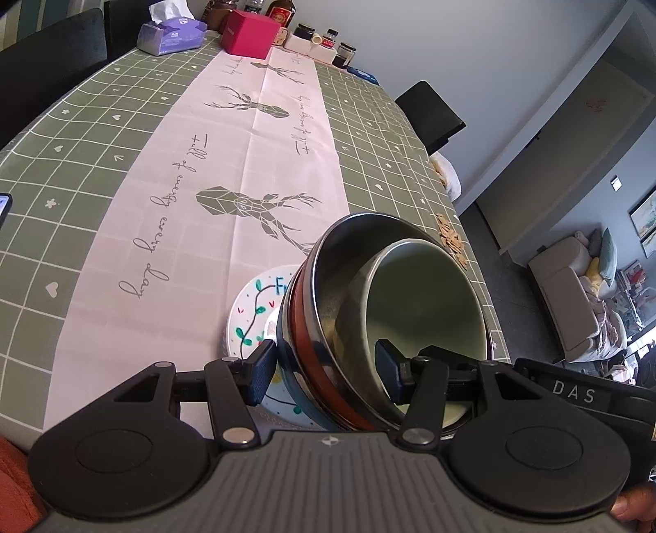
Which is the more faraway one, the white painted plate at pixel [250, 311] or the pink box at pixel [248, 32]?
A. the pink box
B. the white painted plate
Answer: A
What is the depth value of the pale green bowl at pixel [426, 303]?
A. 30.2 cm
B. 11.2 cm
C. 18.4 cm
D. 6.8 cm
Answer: C
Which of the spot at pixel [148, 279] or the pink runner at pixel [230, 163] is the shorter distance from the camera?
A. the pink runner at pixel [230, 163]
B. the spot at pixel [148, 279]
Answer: B
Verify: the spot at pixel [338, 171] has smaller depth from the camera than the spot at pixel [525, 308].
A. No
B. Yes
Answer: B
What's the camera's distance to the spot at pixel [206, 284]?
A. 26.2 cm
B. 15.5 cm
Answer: A
